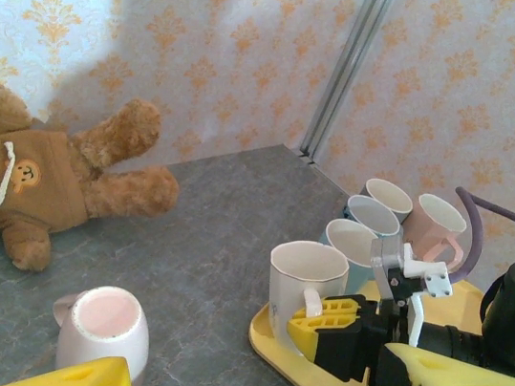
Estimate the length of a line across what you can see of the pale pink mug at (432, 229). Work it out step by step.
Actual size ≈ 7.8 cm
Opposite edges: (407, 217), (456, 241)
Size in pixels = √((456 - 407)² + (241 - 217)²) = 55 px
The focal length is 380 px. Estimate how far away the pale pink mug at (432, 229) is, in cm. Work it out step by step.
Depth = focal length · actual size / size in pixels = 380 · 7.8 / 55 = 53.9 cm
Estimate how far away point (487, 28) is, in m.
0.600
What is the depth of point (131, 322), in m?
0.300
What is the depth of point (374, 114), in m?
0.778
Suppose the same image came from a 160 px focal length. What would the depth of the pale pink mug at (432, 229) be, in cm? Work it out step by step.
Depth = focal length · actual size / size in pixels = 160 · 7.8 / 55 = 22.7 cm
